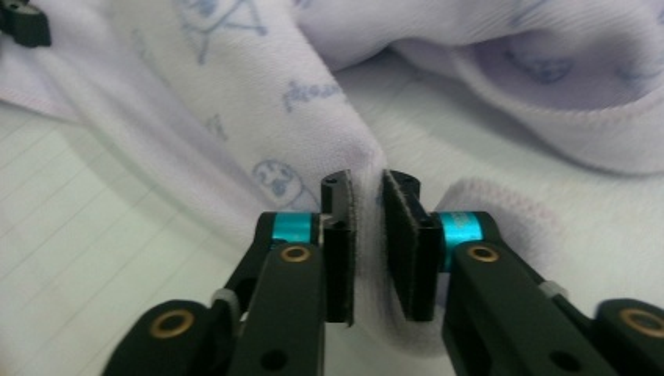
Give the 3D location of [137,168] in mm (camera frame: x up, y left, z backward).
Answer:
(9, 87, -152)

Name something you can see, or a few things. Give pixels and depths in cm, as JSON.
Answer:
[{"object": "towel", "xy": [235, 94], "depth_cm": 12.6}]

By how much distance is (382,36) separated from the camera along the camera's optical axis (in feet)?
0.48

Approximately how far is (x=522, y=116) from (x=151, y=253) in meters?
0.16

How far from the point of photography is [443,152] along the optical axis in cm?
13.9

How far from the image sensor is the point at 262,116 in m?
0.12

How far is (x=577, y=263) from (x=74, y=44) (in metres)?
0.24

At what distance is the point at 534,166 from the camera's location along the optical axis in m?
0.13

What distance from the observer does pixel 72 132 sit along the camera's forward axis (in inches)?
6.79

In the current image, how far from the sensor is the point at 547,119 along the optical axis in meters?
0.13

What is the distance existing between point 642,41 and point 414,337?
124 millimetres

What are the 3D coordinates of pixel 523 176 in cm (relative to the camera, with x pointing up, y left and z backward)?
(0.4, -7.3, -12.9)

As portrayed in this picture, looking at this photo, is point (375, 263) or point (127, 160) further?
point (127, 160)

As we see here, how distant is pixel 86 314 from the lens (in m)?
0.12

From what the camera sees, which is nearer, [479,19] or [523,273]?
[523,273]

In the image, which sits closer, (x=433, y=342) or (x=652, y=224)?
(x=433, y=342)

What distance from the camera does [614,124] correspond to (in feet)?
0.40
